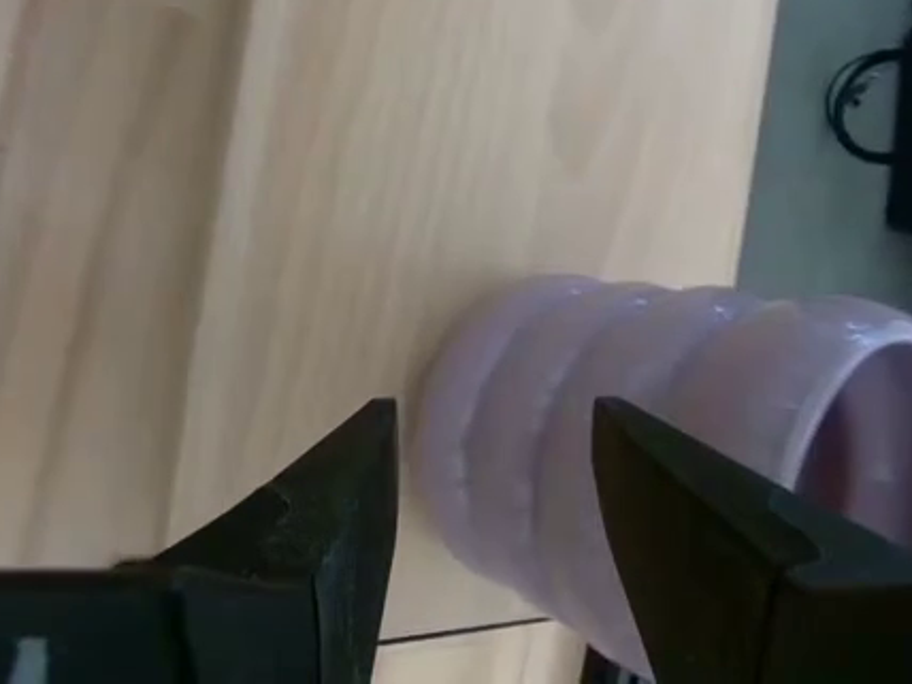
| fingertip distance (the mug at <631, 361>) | 2.2 in |
